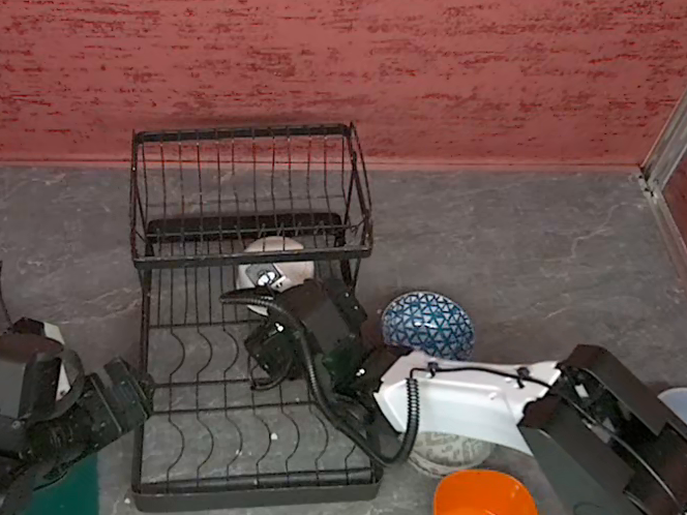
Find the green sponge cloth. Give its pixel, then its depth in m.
(67, 503), 0.878 m
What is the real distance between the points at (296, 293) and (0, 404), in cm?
30.6
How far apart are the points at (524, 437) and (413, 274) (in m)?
0.59
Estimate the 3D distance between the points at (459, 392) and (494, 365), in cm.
3.6
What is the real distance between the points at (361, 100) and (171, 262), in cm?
49.8
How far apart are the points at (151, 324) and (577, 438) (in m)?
0.63
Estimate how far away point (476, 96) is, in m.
1.16
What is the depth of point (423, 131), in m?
1.22
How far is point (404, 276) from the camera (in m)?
1.10
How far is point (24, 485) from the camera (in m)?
0.58
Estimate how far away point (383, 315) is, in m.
0.94
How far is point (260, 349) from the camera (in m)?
0.88
